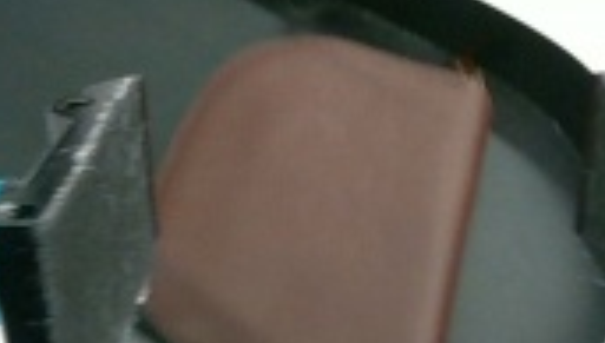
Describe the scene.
A flat, brownish item with a rounded corner fills the middle of a blurry close-up. It lies on a dark grey-green surface with a curved black edge behind it. A grey metallic gripper jaw is visible at the left, with part of another dark piece at the right edge.
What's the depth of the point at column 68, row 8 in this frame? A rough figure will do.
28cm
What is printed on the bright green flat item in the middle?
The flat item in the middle is brown, not bright green, and no print is visible on it.
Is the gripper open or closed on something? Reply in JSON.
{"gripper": "open"}
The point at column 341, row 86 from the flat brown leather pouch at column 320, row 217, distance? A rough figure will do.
4cm
